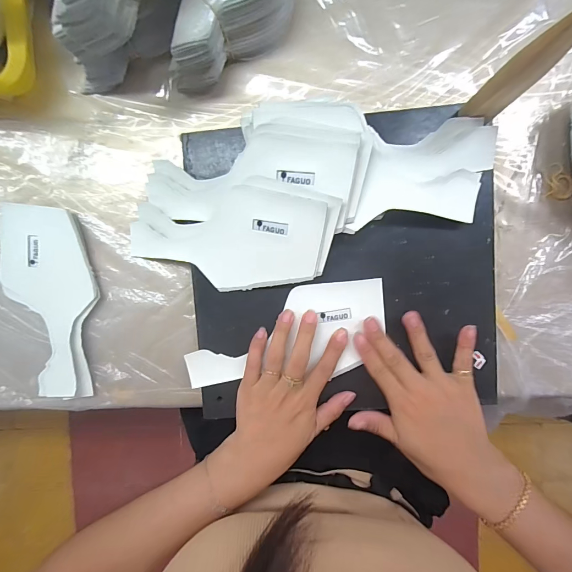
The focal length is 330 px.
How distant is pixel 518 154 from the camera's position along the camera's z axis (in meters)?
0.34

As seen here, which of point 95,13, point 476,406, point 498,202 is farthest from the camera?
point 498,202

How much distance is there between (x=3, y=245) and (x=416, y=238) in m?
0.45

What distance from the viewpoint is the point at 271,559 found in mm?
199

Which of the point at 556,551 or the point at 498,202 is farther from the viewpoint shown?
the point at 498,202

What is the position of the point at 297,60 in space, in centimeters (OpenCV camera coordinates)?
(1.2, -23.5, 34.6)

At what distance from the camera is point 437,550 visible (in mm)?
233

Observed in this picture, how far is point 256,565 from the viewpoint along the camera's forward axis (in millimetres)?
197

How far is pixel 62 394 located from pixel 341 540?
0.33 meters

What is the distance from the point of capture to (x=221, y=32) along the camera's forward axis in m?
0.31

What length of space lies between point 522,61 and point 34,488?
5.633 feet

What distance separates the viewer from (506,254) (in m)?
0.34

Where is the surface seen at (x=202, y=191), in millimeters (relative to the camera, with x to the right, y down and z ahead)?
(-82, -93, 323)

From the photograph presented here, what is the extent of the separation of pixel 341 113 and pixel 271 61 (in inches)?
4.75

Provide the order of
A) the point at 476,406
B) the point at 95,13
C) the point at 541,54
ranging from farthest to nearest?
the point at 476,406
the point at 95,13
the point at 541,54

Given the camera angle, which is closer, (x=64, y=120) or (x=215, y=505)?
(x=215, y=505)

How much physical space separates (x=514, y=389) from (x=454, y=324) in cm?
10.3

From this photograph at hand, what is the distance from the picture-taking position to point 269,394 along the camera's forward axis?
1.051ft

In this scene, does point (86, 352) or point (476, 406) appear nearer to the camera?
point (476, 406)

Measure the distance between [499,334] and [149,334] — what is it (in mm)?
381

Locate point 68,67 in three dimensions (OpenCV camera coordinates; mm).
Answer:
(-232, -233, 353)

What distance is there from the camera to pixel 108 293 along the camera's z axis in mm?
370

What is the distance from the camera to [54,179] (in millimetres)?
365
